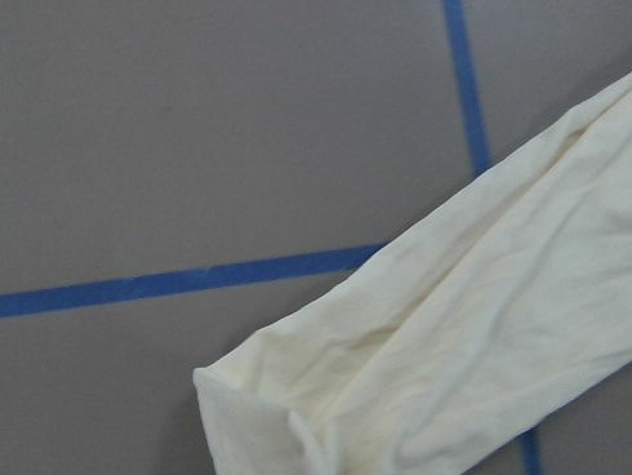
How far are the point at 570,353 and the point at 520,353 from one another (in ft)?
0.077

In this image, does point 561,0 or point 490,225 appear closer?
point 490,225

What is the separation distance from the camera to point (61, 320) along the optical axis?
0.250 m

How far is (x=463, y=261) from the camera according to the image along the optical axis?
268 mm

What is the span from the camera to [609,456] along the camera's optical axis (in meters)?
0.266

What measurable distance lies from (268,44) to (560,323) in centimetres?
18.5

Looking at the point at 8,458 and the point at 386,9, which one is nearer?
the point at 8,458

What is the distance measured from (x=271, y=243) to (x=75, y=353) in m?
0.096

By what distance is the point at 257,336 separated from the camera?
254 millimetres

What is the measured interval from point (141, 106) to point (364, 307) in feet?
0.448

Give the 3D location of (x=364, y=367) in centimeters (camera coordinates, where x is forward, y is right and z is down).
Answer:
(25.2, 2.0, 5.5)

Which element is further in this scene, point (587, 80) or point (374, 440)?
point (587, 80)

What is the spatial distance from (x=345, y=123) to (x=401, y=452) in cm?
14.8

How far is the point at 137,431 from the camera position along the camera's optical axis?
243mm

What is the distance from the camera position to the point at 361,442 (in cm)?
24.3

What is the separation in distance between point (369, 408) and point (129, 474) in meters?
0.102

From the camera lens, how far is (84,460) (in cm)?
23.9

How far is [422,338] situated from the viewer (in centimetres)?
25.6

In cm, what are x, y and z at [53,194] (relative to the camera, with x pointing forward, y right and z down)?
(26.1, -11.6, -1.9)

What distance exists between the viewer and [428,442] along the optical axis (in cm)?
24.6

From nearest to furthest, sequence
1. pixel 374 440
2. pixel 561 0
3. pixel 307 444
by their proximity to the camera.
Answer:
pixel 307 444
pixel 374 440
pixel 561 0

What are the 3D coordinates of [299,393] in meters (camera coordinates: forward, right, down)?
(0.249, -0.007, 0.065)

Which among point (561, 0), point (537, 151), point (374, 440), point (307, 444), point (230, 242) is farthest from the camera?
point (561, 0)
